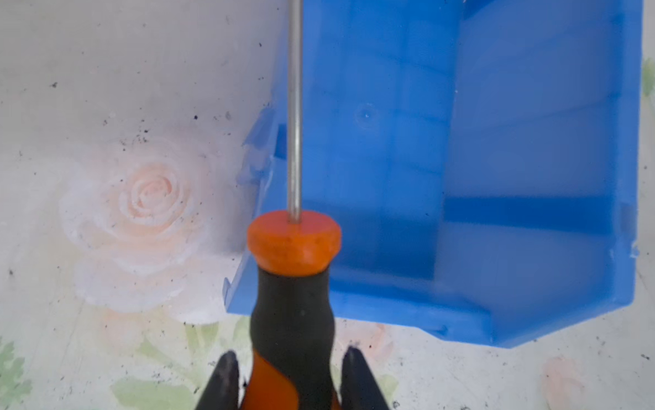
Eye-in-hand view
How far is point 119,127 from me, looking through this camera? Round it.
8 inches or so.
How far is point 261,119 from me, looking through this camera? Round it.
9 inches or so.
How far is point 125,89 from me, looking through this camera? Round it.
8 inches or so.
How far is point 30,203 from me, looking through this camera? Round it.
8 inches or so.
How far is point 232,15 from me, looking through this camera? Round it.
9 inches or so.
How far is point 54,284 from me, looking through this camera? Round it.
8 inches or so.
